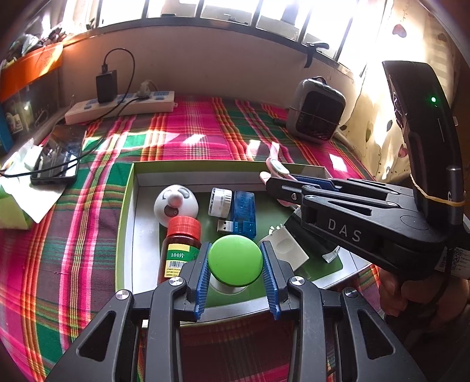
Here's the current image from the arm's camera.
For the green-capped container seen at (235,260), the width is 32 mm.
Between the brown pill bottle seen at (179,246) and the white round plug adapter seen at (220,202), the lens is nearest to the brown pill bottle.
